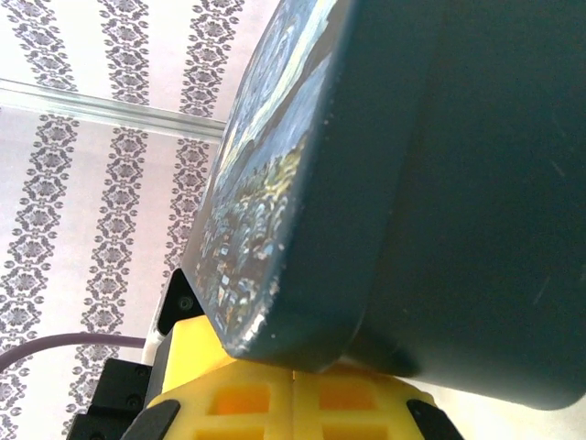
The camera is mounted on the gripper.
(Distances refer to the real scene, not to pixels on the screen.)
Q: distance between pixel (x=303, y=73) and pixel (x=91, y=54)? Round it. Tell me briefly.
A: 71 cm
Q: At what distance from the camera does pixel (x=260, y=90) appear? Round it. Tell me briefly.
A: Estimated at 13 cm.
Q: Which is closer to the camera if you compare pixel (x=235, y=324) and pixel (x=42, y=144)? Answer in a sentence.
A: The nearer one is pixel (x=235, y=324).
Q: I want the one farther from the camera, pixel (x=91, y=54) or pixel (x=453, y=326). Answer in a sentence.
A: Pixel (x=91, y=54) is further away.
